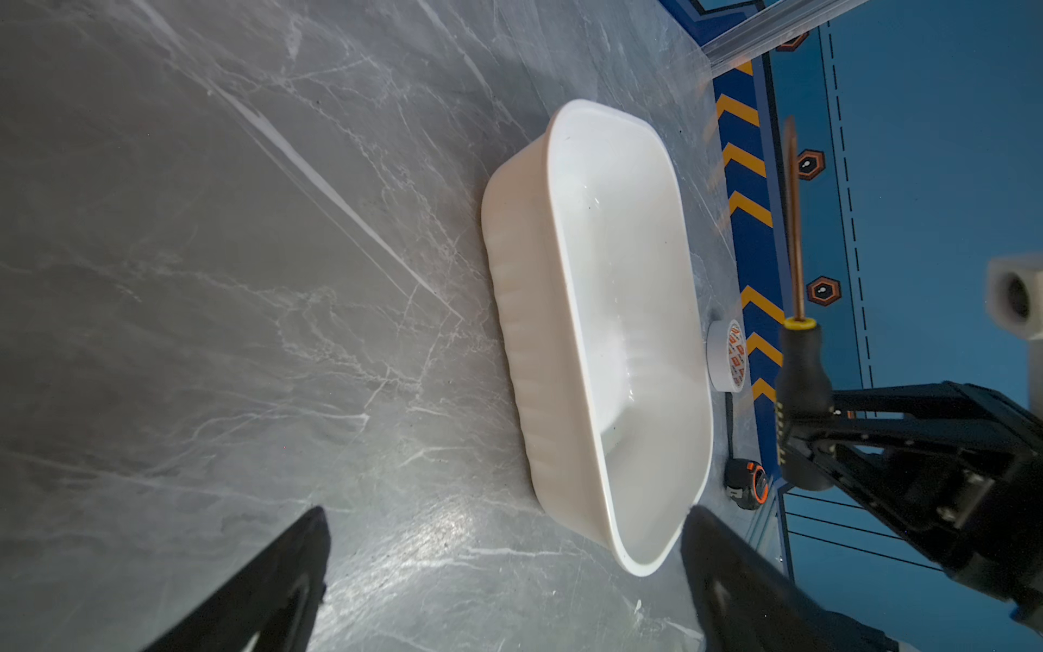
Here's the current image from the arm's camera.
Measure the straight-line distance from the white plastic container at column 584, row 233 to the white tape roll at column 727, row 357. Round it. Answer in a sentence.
The straight-line distance between the white plastic container at column 584, row 233 and the white tape roll at column 727, row 357 is 13 inches.
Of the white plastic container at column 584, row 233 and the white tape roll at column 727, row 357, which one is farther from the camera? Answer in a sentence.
Of the pair the white tape roll at column 727, row 357 and the white plastic container at column 584, row 233, the one farther out is the white tape roll.
